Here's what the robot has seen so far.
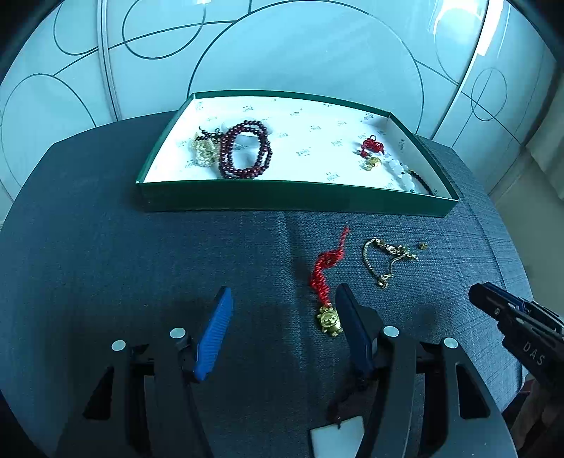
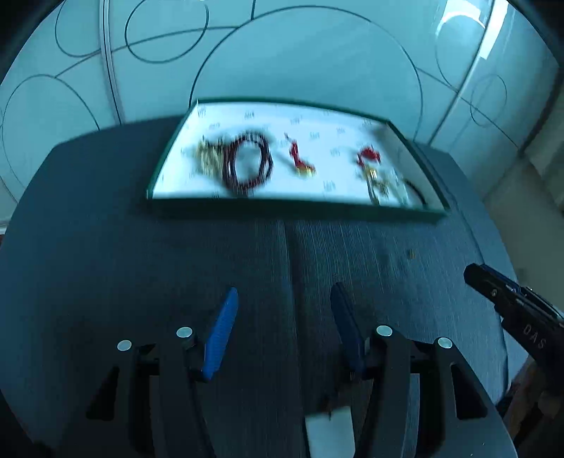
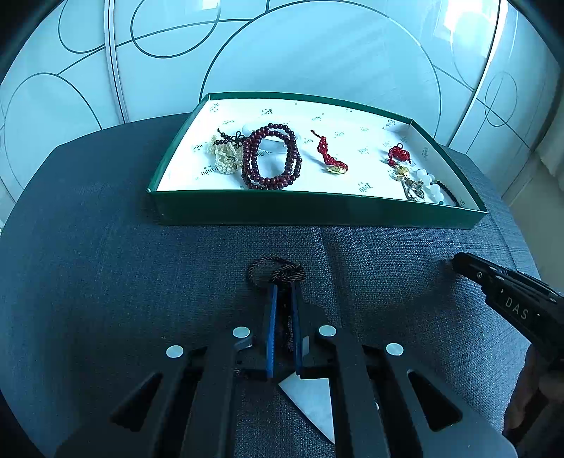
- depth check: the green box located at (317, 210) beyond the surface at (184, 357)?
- yes
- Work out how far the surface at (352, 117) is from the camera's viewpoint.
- 28.2 cm
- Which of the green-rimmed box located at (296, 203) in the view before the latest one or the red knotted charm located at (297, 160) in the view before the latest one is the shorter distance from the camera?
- the green-rimmed box
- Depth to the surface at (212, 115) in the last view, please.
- 25.4 cm
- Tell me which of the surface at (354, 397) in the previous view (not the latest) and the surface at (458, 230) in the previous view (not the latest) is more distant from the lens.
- the surface at (458, 230) in the previous view (not the latest)
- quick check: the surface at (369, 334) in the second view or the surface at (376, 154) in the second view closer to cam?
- the surface at (369, 334) in the second view
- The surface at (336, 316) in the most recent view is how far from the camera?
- 12.4 cm
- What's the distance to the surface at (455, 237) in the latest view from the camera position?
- 17.9 cm
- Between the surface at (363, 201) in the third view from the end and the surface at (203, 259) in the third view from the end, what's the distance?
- 14.2 cm
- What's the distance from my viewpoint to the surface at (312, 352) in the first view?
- 12.3 cm
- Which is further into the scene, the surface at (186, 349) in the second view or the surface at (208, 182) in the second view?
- the surface at (208, 182) in the second view
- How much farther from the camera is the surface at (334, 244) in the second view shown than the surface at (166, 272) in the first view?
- 5.5 cm
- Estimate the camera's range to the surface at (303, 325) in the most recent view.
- 8.3 cm
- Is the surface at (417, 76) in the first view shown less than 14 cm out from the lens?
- no
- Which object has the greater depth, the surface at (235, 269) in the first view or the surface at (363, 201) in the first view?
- the surface at (363, 201) in the first view
